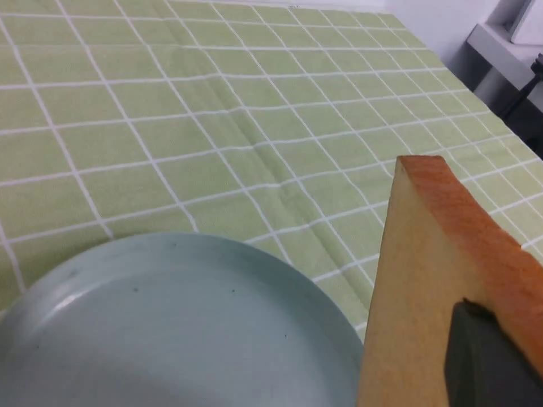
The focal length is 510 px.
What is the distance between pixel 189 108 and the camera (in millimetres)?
420

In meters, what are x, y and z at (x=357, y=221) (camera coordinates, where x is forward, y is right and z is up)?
(0.376, 0.064, -0.014)

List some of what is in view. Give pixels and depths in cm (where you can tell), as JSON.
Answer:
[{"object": "bread", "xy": [425, 271]}, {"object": "plate", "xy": [170, 316], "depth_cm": 28.4}]

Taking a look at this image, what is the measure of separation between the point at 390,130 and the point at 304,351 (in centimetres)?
26.6

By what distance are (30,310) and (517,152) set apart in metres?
0.508

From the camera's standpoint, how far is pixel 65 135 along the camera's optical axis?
0.365 meters

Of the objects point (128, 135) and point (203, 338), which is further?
point (128, 135)

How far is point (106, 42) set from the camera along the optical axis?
444mm

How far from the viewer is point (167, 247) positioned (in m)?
0.302

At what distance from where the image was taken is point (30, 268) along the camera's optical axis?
0.294 m

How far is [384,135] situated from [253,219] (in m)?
0.180

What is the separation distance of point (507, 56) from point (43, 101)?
2.191ft

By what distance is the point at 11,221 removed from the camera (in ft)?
1.023

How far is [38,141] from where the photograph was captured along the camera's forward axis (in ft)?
1.166

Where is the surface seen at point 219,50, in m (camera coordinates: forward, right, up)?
(0.474, -0.047, 0.140)

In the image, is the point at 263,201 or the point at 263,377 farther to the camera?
the point at 263,201

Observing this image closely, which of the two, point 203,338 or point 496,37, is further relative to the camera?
point 496,37

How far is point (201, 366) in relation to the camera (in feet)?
0.882
